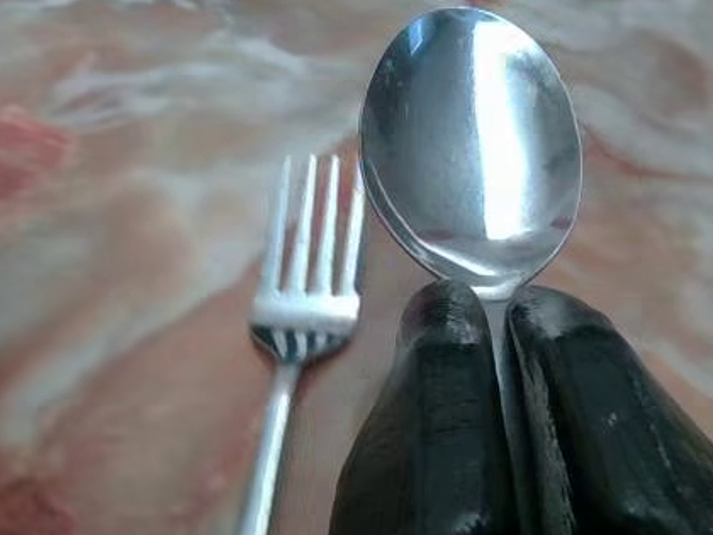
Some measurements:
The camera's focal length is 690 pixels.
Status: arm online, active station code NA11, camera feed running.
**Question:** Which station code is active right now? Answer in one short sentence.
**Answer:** The active station code is NA11.

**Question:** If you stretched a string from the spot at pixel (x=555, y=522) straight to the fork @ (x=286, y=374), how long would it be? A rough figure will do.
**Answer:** 87 millimetres.

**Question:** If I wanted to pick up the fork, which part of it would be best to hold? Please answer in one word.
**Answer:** Handle

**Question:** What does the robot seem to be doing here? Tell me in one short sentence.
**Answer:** It seems to be grasping a metal spoon by its handle.

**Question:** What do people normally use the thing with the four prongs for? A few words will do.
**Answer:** Spearing and eating food

